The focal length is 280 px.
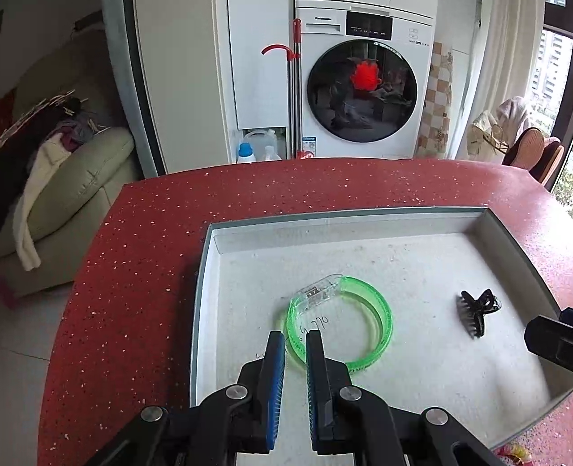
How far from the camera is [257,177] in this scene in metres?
0.357

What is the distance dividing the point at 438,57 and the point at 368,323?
4.436ft

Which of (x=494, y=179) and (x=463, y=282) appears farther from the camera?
(x=494, y=179)

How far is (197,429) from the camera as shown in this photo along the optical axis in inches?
2.06

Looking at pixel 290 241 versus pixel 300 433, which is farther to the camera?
pixel 290 241

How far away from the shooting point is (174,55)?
695 millimetres

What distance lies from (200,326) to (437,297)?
186mm

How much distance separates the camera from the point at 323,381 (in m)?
0.075

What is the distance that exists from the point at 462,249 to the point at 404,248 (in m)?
0.069

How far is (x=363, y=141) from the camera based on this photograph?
1212 mm

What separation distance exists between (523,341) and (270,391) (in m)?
0.232

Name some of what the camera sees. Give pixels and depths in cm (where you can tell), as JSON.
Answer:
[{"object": "clear clasp", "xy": [319, 292]}, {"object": "washing machine", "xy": [362, 96], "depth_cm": 106.8}, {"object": "shallow grey tray", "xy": [514, 249], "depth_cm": 20.3}]

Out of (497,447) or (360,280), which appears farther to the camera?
(360,280)

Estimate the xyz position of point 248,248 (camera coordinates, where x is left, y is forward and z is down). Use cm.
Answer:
(3.4, 24.7, 1.3)

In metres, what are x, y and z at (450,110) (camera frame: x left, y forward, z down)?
(-0.838, 1.163, -0.672)

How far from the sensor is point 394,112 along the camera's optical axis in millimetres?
1113

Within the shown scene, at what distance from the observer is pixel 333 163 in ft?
1.249

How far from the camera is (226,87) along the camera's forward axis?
90.7cm
